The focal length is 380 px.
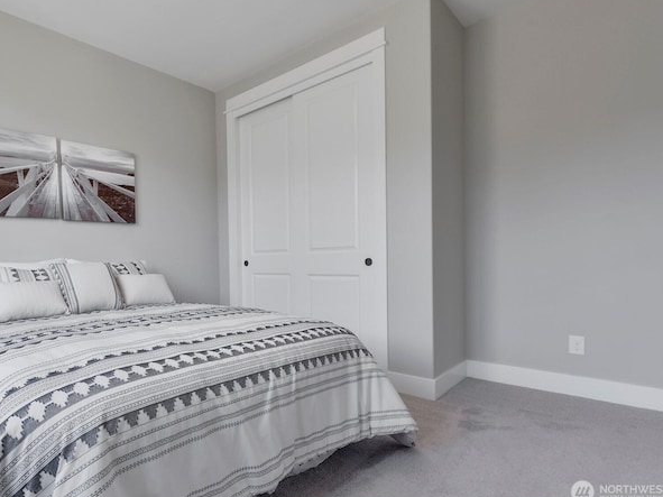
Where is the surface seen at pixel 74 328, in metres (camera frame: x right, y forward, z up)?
(-1.04, 1.54, -0.32)

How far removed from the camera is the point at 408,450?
166 cm

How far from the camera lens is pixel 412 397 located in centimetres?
234

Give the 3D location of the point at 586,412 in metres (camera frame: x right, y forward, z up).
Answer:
(1.35, 2.07, -0.87)

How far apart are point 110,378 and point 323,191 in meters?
2.10

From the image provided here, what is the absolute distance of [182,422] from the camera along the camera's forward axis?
98 cm

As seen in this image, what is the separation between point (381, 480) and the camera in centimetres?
143

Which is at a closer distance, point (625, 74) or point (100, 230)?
point (625, 74)

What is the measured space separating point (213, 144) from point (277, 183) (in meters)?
0.92

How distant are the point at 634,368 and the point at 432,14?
2.34m

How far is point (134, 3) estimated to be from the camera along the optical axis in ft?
7.84

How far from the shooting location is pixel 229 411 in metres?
1.09

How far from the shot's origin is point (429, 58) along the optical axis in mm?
2300

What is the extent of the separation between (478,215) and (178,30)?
247 centimetres

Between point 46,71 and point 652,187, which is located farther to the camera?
point 46,71

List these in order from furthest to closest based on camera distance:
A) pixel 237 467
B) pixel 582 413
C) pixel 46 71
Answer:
1. pixel 46 71
2. pixel 582 413
3. pixel 237 467

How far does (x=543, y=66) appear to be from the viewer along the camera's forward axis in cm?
245

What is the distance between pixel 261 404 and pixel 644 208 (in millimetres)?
2262

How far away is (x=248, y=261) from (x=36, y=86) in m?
1.95

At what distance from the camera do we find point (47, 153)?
99.7 inches

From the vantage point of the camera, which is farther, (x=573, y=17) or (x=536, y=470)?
(x=573, y=17)

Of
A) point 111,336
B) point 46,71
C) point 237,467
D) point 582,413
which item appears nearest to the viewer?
point 237,467

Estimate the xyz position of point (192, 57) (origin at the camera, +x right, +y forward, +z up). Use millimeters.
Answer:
(-1112, 3047, 1523)
